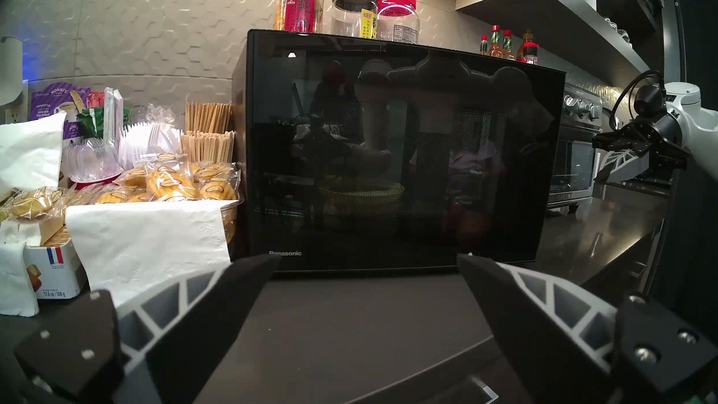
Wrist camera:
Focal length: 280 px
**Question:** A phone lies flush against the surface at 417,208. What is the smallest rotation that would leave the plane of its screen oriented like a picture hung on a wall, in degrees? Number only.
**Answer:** 0

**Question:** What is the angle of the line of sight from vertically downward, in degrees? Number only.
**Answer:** 73

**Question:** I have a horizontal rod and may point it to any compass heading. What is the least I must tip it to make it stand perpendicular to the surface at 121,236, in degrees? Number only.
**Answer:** 7

